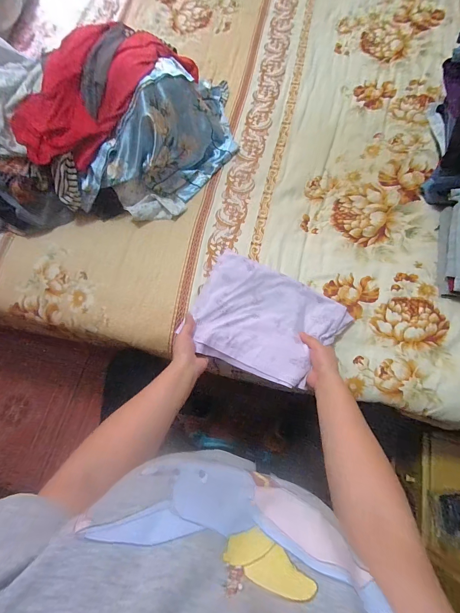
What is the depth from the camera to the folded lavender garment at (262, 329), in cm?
56.0
